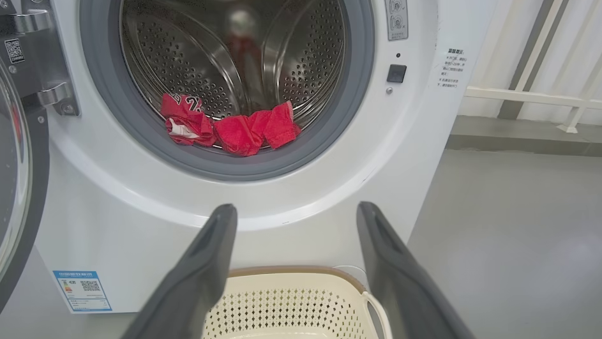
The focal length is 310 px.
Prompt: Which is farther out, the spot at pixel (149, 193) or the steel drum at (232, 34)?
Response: My answer is the steel drum at (232, 34).

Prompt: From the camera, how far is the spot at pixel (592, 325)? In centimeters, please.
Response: Roughly 66.5 cm from the viewpoint.

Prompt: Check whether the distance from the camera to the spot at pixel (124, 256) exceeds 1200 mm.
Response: no

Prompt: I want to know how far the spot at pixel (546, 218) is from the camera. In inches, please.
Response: It's roughly 40.3 in from the lens.

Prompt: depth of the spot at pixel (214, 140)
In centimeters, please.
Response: I'd estimate 50.3 cm.

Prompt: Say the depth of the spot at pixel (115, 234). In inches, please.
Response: 18.1 in or so.

